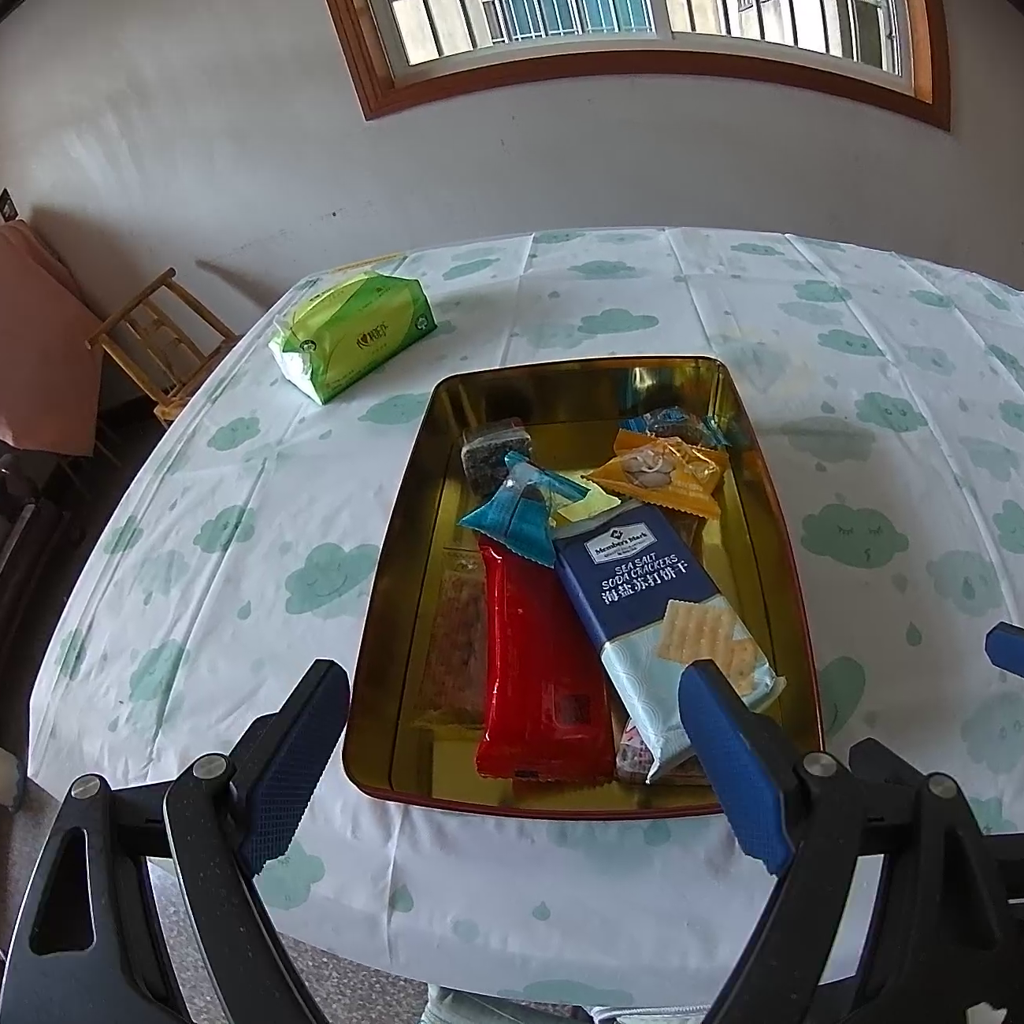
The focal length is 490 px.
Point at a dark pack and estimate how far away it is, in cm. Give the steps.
Position in the image: (493, 450)
Edge pixels: (464, 474), (529, 435)
Size in the image = sqrt((529 - 464)**2 + (474 - 435)**2) = 76 px
Physical size ~ 3.8 cm
Depth = focal length * physical size / size in the image = 490 * 3.8 / 76 = 24.5 cm
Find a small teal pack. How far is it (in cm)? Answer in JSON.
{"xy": [524, 513], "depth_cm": 20.5}
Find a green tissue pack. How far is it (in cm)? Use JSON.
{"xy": [351, 332], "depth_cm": 36.9}
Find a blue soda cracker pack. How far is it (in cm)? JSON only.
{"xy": [643, 584], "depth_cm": 18.8}
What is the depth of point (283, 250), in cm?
118.9
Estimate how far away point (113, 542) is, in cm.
34.9
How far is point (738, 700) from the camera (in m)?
0.091
